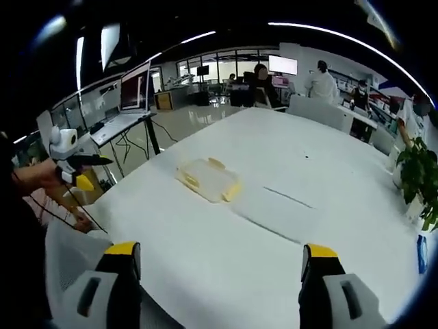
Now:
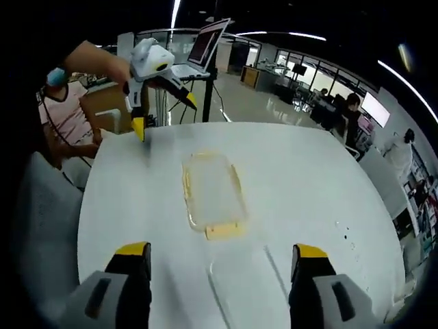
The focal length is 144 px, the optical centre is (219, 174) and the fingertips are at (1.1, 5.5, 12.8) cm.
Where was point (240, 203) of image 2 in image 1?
[228, 175]
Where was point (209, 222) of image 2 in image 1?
[220, 191]
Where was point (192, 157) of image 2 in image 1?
[179, 169]
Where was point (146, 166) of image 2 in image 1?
[151, 194]
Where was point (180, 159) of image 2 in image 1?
[171, 176]
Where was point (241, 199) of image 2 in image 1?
[227, 171]
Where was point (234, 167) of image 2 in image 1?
[212, 158]
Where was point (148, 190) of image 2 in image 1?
[166, 204]
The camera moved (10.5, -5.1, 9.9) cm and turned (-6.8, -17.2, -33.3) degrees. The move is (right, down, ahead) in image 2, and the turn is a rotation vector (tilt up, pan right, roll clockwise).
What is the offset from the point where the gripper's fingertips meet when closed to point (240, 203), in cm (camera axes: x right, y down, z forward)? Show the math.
Same point in image 1: (228, 175)
Lens distortion: small
Without the rotation = (228, 175) rotated by (6.8, 17.2, 33.3) degrees = (274, 176)
Shift in x = 274 - 240 = 34 px
Pixels from centre = 274 - 219 = 55 px
Depth = (focal length * move right - pixels from centre * move ahead) / shift = (144 * 10.5 - 55 * 9.9) / 34 = (1512 - 544.5) / 34 = 967.5 / 34 = 28.5 cm
Right of the camera = (x - centre x) * depth / focal length = (240 - 219) * 28.5 / 144 = 4.2 cm
Down from the camera = (y - centre y) * depth / focal length = (203 - 174) * 28.5 / 144 = 5.7 cm
From the fingertips = (right, down, depth) - fingertips = (4.2, 5.7, 28.5) - (1.1, 5.5, 12.8) = (3.1, 0.2, 15.7) cm
Between the fingers? no
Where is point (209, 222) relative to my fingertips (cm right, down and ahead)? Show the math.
Same point in image 1: (220, 191)
Lens distortion: small
Without the rotation = (220, 191) rotated by (6.8, 17.2, 33.3) degrees = (257, 185)
Shift in x = 257 - 209 = 48 px
Pixels from centre = 257 - 219 = 38 px
Depth = (focal length * move right - pixels from centre * move ahead) / shift = (144 * 10.5 - 38 * 9.9) / 48 = (1512 - 376.2) / 48 = 1135.8 / 48 = 23.7 cm
Right of the camera ≈ -1.7 cm
Down from the camera ≈ 8.1 cm
From the fingertips = (right, down, depth) - fingertips = (-1.7, 8.1, 23.7) - (1.1, 5.5, 12.8) = (-2.8, 2.6, 10.9) cm
Between the fingers? no
